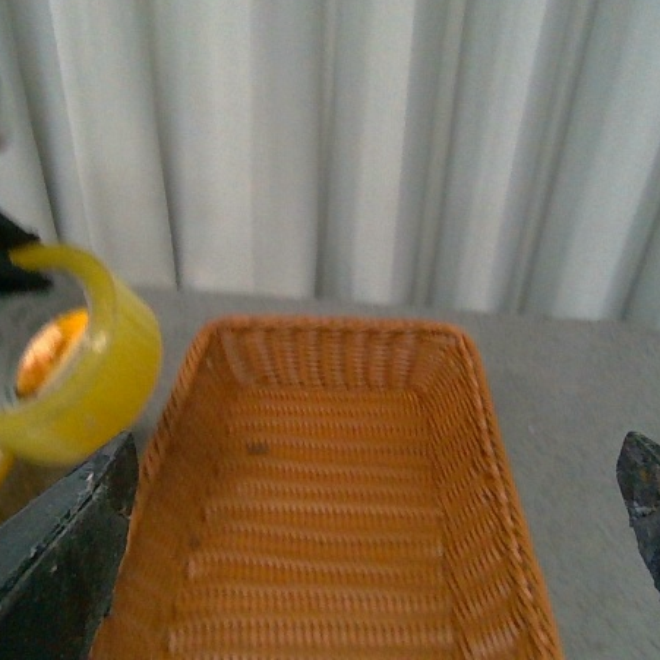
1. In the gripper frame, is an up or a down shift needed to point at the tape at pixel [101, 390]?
Down.
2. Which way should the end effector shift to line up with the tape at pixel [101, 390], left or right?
Left.
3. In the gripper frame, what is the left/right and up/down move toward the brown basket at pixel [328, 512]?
0.002 metres left, 0.258 metres down.
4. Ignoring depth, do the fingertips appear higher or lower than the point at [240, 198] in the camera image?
Lower.
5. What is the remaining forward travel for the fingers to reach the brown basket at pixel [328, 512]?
0.212 metres.
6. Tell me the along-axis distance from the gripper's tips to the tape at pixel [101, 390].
0.144 metres.
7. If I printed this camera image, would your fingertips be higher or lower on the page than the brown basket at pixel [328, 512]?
Higher.
